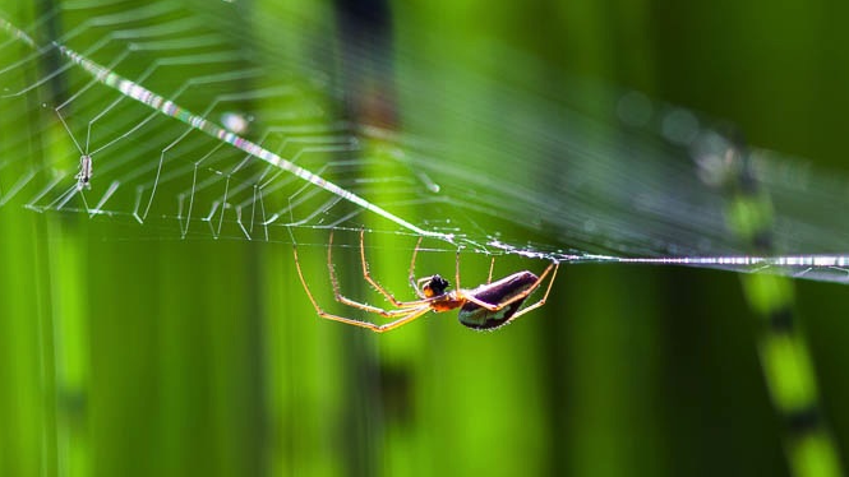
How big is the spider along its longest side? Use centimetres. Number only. 1.8
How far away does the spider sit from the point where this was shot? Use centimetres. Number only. 10.8
